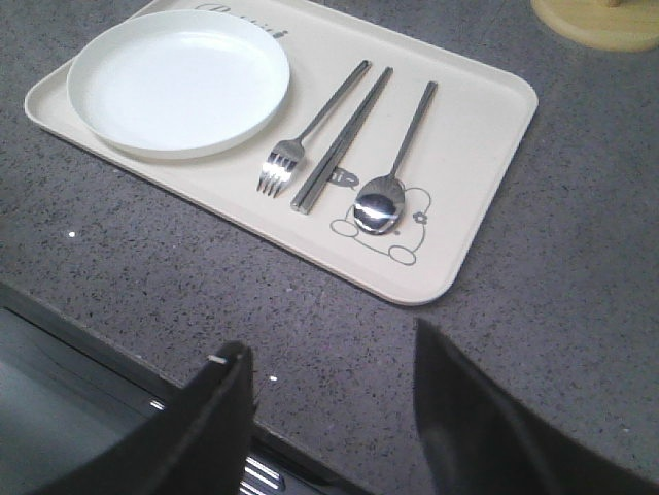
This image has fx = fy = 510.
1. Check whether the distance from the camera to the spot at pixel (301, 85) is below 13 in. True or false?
false
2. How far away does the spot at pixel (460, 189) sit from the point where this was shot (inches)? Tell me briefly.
I'd estimate 15.7 in.
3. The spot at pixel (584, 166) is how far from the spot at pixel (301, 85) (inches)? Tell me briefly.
Roughly 9.9 in.
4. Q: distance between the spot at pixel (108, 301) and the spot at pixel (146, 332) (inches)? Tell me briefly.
1.4 in
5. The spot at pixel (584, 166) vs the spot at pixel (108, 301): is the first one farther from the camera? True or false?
true
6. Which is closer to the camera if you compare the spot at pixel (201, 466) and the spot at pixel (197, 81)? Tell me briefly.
That's the spot at pixel (201, 466).
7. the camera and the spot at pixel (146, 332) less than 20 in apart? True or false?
true
